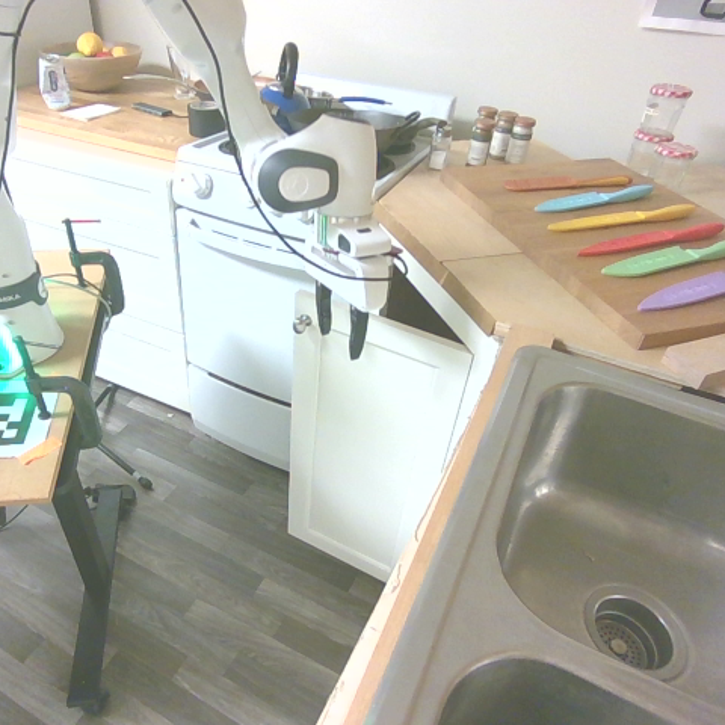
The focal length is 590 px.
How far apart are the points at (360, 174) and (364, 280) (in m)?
0.145
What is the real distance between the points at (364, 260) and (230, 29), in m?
0.330
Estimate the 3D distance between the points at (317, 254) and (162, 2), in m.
0.410
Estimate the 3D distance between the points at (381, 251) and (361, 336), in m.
0.149
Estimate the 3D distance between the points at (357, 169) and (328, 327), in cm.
28.3
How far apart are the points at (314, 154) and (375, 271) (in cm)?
17.7
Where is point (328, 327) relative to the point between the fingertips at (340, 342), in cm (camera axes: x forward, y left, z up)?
2.6, 1.9, 2.7
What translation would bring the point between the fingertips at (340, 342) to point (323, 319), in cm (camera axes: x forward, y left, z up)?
1.5, 2.7, 3.9
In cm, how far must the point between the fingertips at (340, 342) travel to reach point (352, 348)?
5.2
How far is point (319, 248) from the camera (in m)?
0.945
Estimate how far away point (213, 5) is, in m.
0.669
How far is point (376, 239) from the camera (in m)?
0.830
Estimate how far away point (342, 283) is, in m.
0.899
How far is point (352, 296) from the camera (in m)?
0.880
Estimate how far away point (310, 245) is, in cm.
96.5
